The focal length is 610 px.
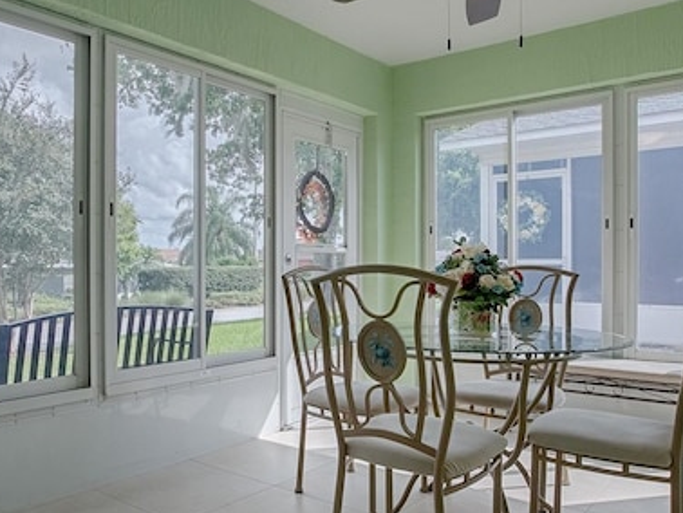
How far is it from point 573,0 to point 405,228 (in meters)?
1.88

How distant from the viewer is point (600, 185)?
4.34 m

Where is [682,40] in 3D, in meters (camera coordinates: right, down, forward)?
(1.96, -1.25, 3.94)

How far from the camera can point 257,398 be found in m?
3.79

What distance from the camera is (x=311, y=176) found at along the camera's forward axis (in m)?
4.42

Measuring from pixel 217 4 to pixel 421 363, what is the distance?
2.36 metres

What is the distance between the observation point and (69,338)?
9.06 ft

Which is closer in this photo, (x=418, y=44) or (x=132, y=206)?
(x=132, y=206)

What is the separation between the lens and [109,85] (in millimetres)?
2908

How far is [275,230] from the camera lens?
4.00 meters

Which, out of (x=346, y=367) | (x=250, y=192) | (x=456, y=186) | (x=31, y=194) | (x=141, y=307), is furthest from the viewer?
(x=456, y=186)

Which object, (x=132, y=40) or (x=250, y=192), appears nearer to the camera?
(x=132, y=40)

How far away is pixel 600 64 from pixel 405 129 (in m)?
1.39

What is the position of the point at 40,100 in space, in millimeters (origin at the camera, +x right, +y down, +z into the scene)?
(-1373, -713, 2669)

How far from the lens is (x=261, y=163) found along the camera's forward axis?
156 inches

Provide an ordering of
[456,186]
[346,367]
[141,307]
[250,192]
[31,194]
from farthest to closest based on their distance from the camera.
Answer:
[456,186] > [250,192] > [141,307] > [31,194] > [346,367]

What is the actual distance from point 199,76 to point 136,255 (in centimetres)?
112

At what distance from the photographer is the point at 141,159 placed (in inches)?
124

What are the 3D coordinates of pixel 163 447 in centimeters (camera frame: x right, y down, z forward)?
(-95, 102, 312)

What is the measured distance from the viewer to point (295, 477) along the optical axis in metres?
3.04

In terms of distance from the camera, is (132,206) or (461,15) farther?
(461,15)

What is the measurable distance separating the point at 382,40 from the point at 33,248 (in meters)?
2.84

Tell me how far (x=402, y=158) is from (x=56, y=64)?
2.87 metres
